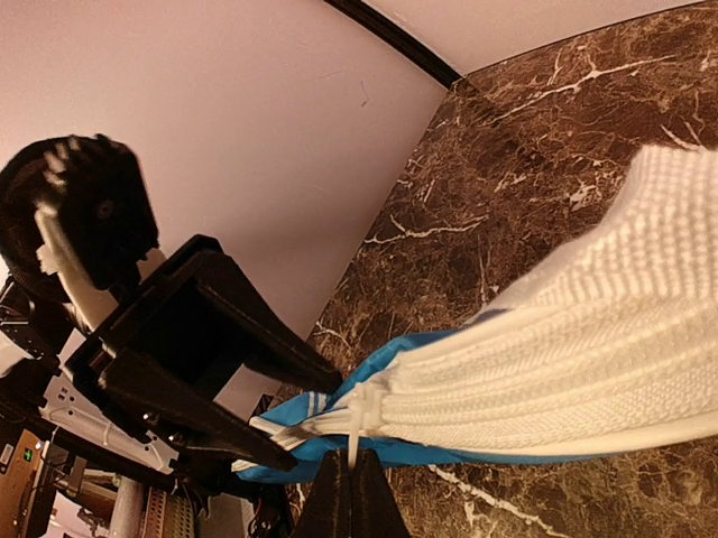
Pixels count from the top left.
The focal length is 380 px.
Measured from the camera, the surface at [205, 266] is 17.0 centimetres away.
As the crow flies, the surface at [393, 86] to the surface at [169, 315] is 65.1 centimetres.
Measured from the camera, the surface at [393, 86] sits behind the surface at [100, 385] by 54.2 centimetres.
In camera coordinates, the surface at [153, 141] has a depth of 56.2 centimetres.
